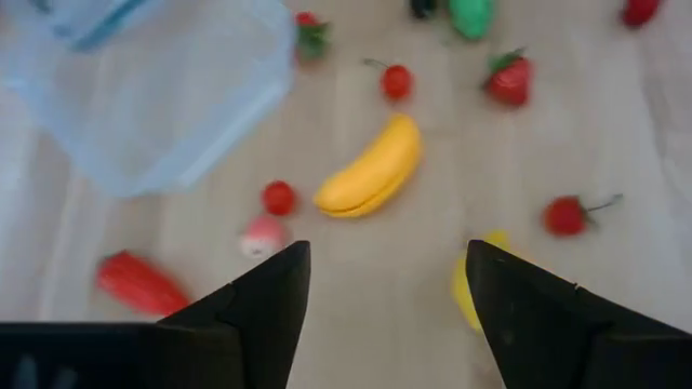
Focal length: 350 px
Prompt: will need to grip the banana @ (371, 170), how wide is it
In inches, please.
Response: 1.5 in

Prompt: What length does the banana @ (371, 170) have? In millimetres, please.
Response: 87 mm

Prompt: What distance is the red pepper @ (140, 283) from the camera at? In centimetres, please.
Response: 24.2 cm

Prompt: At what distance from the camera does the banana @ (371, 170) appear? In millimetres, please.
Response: 237 mm

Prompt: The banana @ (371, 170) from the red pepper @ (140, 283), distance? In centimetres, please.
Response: 17.9 cm

